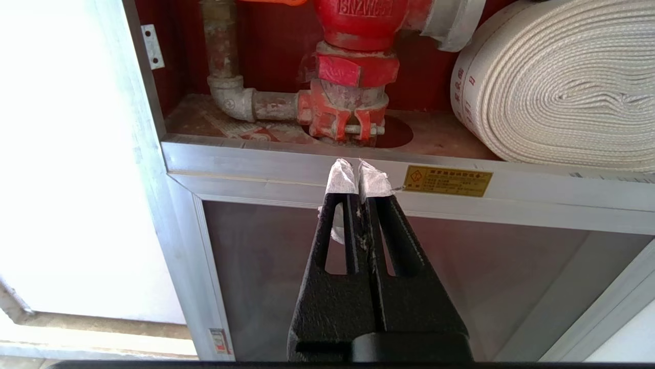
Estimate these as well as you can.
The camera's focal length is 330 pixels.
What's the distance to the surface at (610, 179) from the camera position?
Looks like 14.4 inches.

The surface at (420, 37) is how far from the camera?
It's roughly 16.9 inches from the lens.

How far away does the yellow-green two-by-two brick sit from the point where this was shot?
I'd need a view that shows the yellow-green two-by-two brick, and this one doesn't.

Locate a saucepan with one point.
This image doesn't seem to have a saucepan in it.

